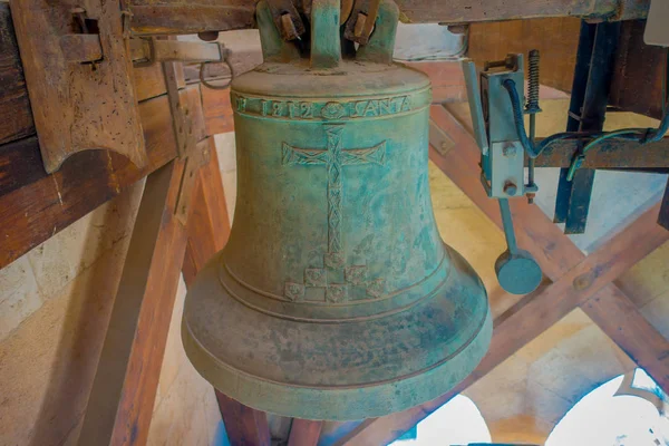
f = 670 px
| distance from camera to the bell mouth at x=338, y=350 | 1.31m |
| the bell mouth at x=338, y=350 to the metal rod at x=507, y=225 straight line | 0.61m |
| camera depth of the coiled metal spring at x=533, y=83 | 1.61m |
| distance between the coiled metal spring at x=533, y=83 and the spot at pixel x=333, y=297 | 0.72m |
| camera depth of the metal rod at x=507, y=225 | 1.67m |
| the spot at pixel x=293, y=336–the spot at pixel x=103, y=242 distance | 1.08m |
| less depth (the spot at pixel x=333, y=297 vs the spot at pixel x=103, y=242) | The spot at pixel x=333, y=297 |
